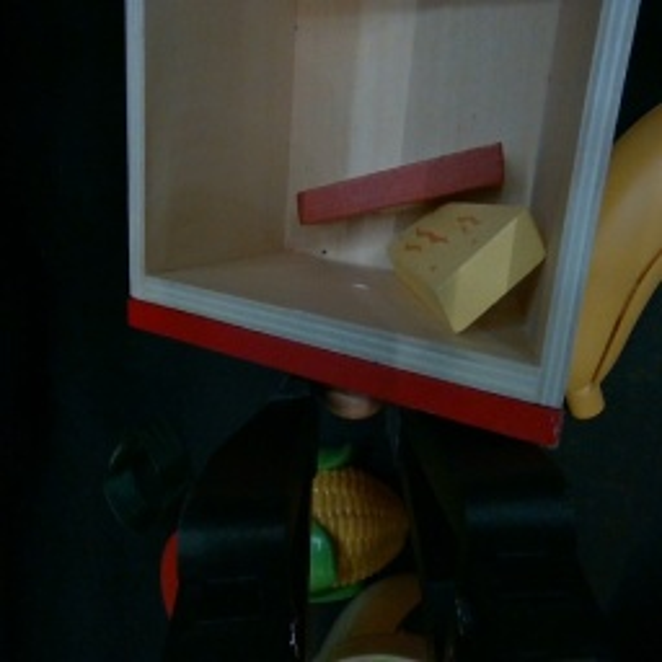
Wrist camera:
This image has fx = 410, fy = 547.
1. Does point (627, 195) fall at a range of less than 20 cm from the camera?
yes
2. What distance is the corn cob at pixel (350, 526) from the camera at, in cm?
around 17.6 cm
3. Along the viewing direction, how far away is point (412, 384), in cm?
around 8.8 cm
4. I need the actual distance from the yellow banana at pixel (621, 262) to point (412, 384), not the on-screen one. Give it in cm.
around 9.0 cm
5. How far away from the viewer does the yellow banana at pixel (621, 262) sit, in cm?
around 12.9 cm
